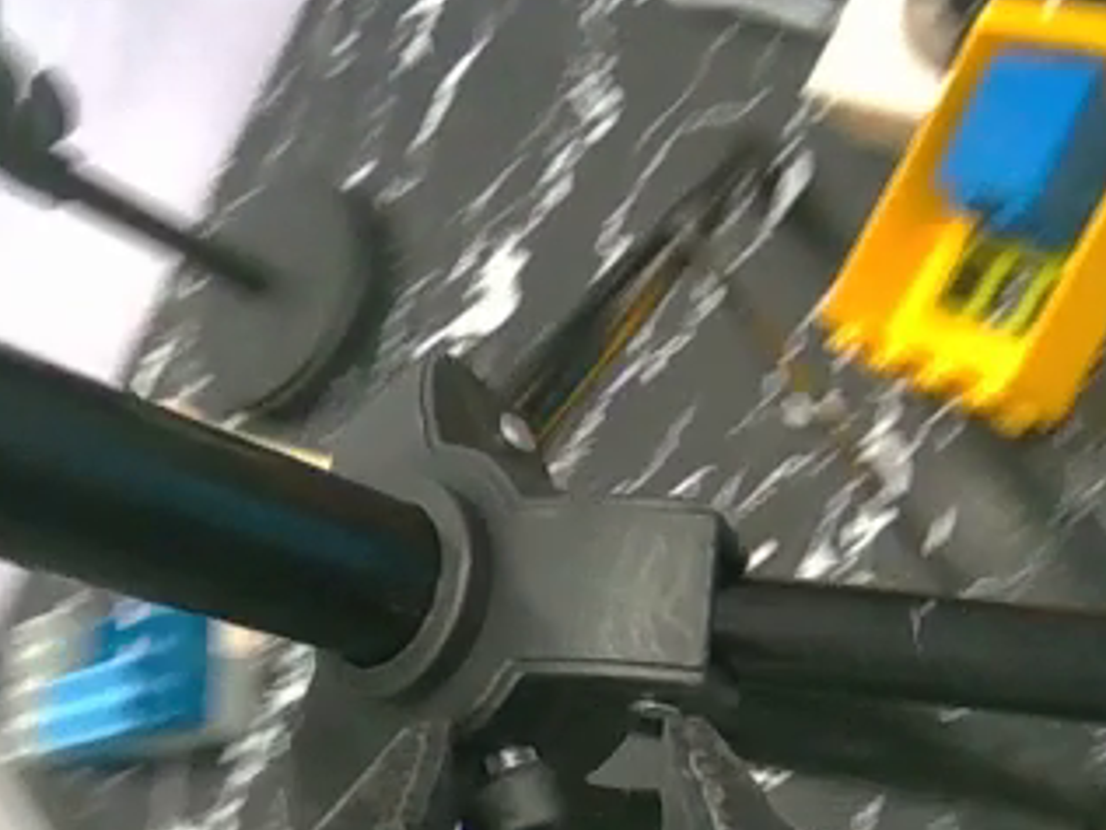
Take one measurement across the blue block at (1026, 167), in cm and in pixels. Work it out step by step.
True span ≈ 4.8 cm
Edge pixels: (995, 232), (1082, 56)
Apparent span = √((1082 - 995)² + (232 - 56)²) = 196 px
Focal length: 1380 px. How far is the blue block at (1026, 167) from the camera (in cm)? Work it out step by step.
Depth = focal length · true span / apparent span = 1380 · 4.8 / 196 = 33.8 cm
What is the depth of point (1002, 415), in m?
0.36
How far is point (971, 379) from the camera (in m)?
0.36
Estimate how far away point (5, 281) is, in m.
0.70
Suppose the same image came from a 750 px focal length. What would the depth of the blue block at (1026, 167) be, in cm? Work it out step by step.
Depth = focal length · true span / apparent span = 750 · 4.8 / 196 = 18.4 cm
